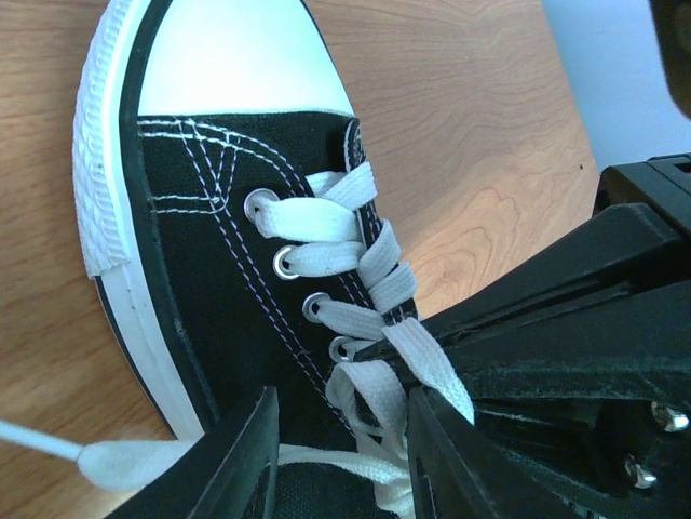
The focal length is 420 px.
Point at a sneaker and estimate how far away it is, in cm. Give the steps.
Location: (241, 251)
Edge pixels: (109, 319), (376, 212)
Apparent size = √((376 - 109)² + (319 - 212)²) = 288 px
True size ≈ 7.5 cm
Depth = focal length · true size / apparent size = 420 · 7.5 / 288 = 10.9 cm
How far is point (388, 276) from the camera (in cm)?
11.9
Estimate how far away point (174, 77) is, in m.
0.101
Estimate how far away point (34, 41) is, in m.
0.113
